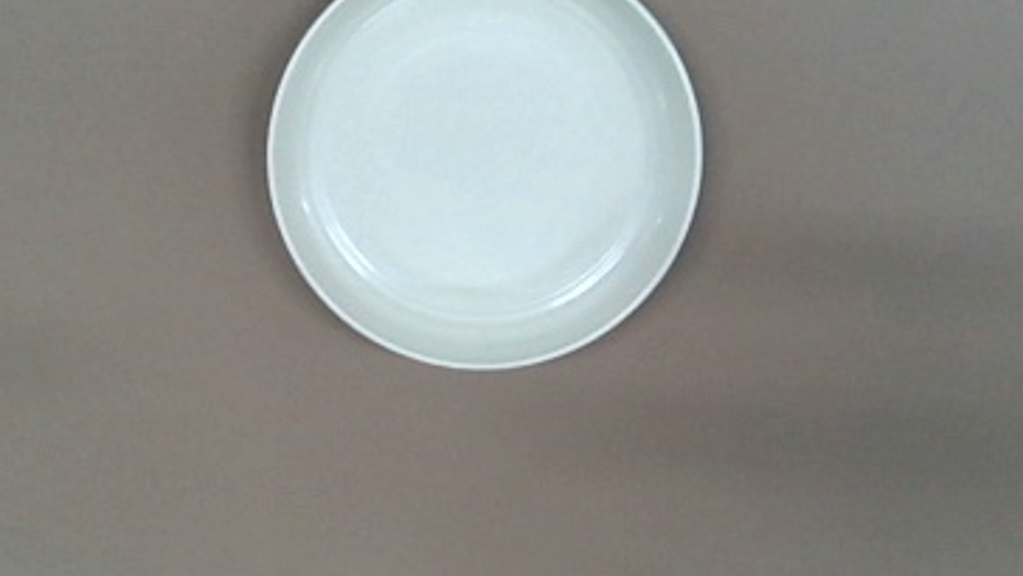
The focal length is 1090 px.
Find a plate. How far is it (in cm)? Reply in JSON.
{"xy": [487, 144], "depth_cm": 51.4}
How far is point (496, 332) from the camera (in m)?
0.53
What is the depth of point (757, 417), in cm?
55.6
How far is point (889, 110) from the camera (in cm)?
51.0
